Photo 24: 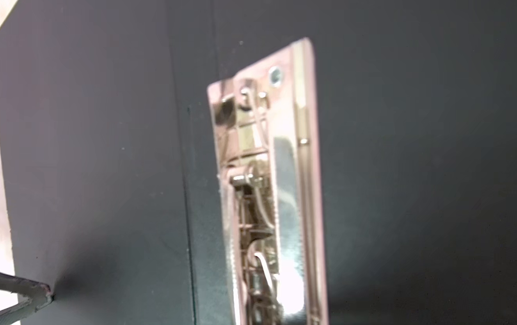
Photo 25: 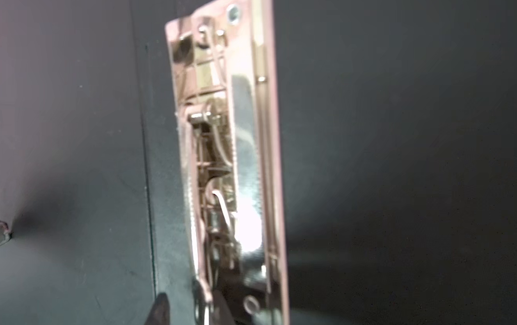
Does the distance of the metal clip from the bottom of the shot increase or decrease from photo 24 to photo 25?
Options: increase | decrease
increase
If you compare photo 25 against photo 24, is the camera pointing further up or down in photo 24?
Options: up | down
up
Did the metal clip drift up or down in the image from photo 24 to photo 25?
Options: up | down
up
